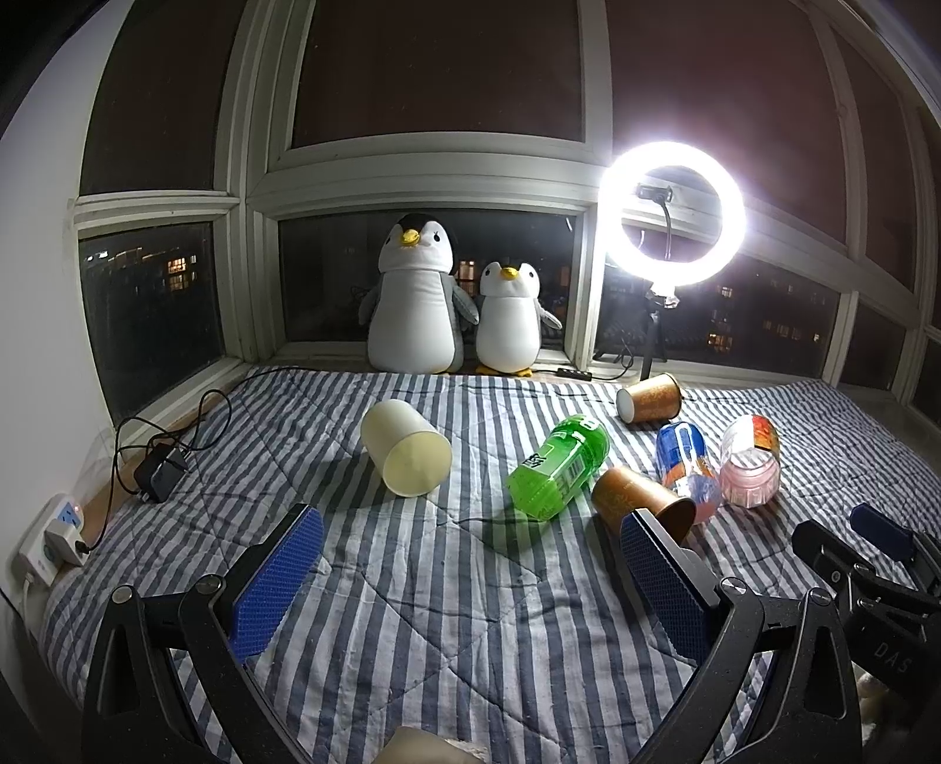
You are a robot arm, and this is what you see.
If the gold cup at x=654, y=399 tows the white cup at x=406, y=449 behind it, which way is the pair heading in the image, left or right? Right.
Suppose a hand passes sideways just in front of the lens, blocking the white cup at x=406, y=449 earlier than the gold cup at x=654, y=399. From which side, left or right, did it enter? Left.
